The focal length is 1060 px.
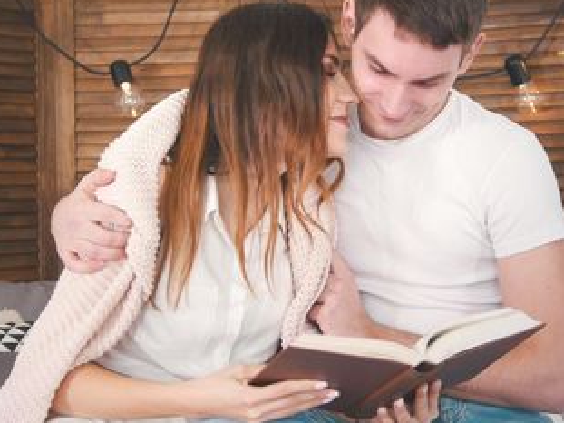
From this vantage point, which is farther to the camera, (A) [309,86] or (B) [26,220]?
(B) [26,220]

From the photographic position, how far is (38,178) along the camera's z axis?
295 cm

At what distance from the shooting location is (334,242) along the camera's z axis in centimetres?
167

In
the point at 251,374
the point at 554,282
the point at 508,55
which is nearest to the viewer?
the point at 251,374

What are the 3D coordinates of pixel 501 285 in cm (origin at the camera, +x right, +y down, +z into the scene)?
(36, 12, 176)

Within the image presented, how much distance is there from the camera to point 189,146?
1.60 metres

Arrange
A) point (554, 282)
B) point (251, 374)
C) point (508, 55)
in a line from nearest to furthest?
point (251, 374) → point (554, 282) → point (508, 55)

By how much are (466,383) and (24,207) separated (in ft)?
5.42

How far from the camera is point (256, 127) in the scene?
5.18 ft

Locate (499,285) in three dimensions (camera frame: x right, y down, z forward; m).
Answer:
(0.37, 0.13, 1.82)

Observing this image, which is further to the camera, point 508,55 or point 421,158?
point 508,55

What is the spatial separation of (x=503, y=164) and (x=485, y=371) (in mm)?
354

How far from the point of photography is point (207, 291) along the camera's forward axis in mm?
1594

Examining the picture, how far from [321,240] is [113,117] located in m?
1.48

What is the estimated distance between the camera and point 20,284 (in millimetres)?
2590

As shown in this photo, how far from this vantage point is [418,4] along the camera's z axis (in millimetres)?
1648

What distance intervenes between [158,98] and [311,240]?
1433 millimetres

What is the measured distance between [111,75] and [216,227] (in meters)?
1.36

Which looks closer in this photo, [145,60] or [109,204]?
[109,204]

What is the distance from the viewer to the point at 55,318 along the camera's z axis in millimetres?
1534

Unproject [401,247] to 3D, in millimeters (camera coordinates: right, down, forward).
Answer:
(203, 62, 1796)

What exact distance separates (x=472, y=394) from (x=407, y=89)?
1.60ft

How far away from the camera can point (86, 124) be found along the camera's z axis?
2.96 meters
